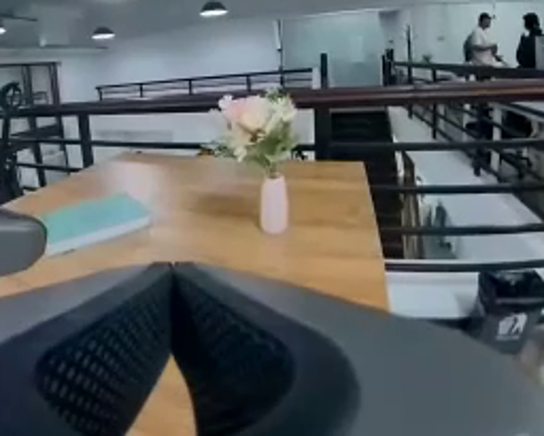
Along the viewing direction, how far away is the spot at (275, 66)?
[A] 2.98 meters
[B] 5.71 meters
B

What's the z-distance of the spot at (277, 230) from the camera?
[A] 0.42 meters
[B] 0.70 meters
B

Tell me how far it is between the spot at (111, 369) and the spot at (383, 26).
[A] 12.83 meters
[B] 6.53 meters
B

Which one is less deep in the scene, the spot at (111, 369) or the spot at (362, 45)?
[A] the spot at (111, 369)
[B] the spot at (362, 45)
A

Ranking the spot at (120, 173) and the spot at (166, 75) by distance from the camera, which comes out farther?
[A] the spot at (166, 75)
[B] the spot at (120, 173)
A

Depth reading at the spot at (383, 26)?
[A] 5.25 meters
[B] 3.55 meters
A

Quick check: how far is the spot at (120, 173) from the spot at (362, 45)?
[A] 5.75 meters
[B] 2.84 meters
[C] 1.40 meters
[D] 0.69 meters
A

